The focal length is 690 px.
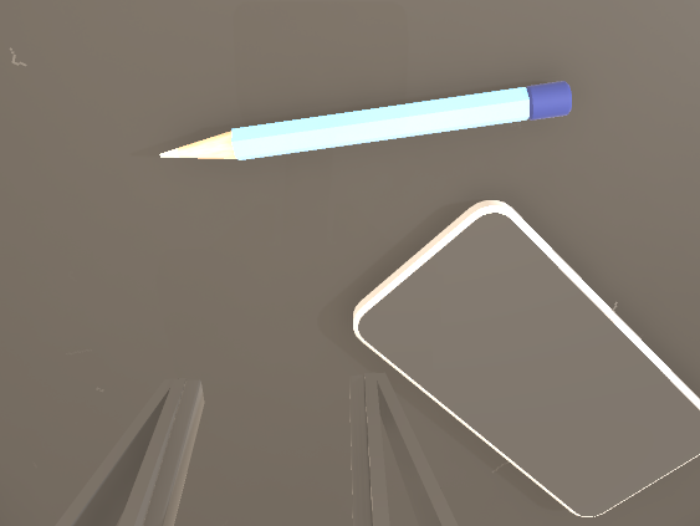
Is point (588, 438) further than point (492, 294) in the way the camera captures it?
Yes

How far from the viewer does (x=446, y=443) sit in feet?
0.99

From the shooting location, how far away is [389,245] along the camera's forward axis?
25.4 centimetres

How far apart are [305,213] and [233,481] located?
138 mm

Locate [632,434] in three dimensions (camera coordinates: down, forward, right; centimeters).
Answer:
(7.2, 28.8, 11.8)

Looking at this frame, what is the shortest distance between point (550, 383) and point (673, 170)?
9.3 centimetres

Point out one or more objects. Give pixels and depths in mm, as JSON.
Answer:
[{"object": "phone", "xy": [534, 362], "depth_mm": 269}, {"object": "pencil", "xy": [384, 123], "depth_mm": 221}]

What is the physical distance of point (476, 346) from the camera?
0.27 m

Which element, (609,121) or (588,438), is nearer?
(609,121)

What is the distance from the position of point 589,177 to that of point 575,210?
0.01 m

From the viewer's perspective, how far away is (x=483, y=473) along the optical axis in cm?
31.0

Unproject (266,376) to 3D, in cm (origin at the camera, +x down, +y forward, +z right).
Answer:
(4.6, 28.3, -3.4)

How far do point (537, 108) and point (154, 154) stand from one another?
12.8 cm

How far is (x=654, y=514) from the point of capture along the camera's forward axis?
1.059ft

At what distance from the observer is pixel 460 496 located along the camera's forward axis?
317 mm

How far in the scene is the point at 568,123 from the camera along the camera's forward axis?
231 mm

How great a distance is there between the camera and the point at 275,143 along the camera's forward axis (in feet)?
0.73

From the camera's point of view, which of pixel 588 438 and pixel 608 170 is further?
pixel 588 438
